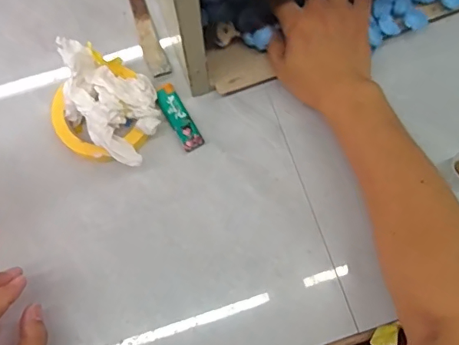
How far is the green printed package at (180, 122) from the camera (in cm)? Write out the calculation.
Opposite edges: (160, 87), (197, 148)
Physical size ≈ 7.8 cm
Apparent size = √((197 − 160)² + (148 − 87)²) = 71 px
Focal length ≈ 480 px
Depth = focal length × physical size ÷ apparent size = 480 × 7.8 ÷ 71 = 52.7 cm
